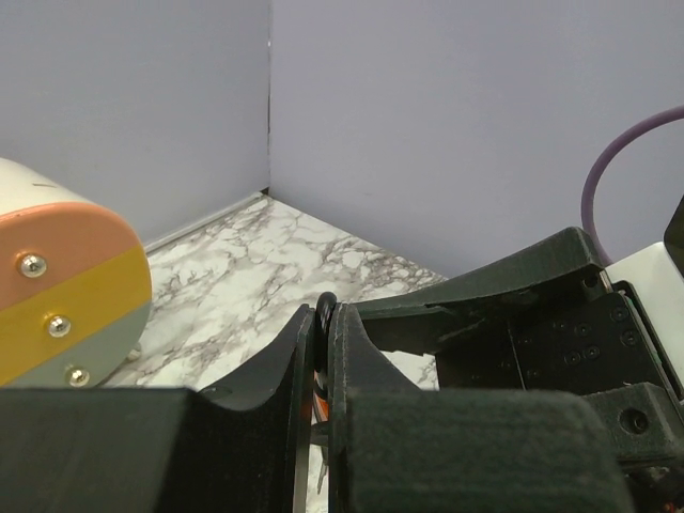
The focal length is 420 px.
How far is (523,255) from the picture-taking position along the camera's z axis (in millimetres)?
181

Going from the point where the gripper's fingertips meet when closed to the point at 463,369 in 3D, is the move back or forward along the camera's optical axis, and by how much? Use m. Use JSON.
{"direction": "forward", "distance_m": 0.063}

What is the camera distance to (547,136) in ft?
2.041

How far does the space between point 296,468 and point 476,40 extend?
68.9 cm

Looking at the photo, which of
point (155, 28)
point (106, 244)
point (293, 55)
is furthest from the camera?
point (293, 55)

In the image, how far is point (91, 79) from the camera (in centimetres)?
56.9

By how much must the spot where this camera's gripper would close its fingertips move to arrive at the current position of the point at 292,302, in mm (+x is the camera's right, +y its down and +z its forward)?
(-79, 47, 527)

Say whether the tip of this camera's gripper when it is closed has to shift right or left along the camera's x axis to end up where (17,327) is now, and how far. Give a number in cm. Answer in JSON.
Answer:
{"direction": "left", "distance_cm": 29.7}

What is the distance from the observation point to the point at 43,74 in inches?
20.42

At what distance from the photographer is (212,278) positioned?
2.302 ft

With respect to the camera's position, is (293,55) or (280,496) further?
(293,55)

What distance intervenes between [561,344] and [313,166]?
2.556ft

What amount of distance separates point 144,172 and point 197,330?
293mm

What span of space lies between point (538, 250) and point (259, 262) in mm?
619

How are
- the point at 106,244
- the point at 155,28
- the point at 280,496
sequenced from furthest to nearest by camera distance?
the point at 155,28, the point at 106,244, the point at 280,496

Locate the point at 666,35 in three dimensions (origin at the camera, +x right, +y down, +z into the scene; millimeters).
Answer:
(387, -274, 502)

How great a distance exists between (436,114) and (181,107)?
433 mm

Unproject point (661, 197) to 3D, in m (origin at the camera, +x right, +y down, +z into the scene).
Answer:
(0.439, -0.091, 0.577)

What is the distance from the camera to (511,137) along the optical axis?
651 mm

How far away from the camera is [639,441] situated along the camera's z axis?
12.9cm

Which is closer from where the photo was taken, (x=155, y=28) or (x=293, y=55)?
(x=155, y=28)

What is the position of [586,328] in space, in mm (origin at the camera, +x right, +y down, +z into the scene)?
(97, 27, 168)

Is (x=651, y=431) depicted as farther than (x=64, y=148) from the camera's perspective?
No

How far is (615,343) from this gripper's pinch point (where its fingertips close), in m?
0.111

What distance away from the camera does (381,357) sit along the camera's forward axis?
9.4cm

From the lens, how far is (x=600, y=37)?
0.537 metres

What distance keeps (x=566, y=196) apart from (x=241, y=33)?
0.623 m
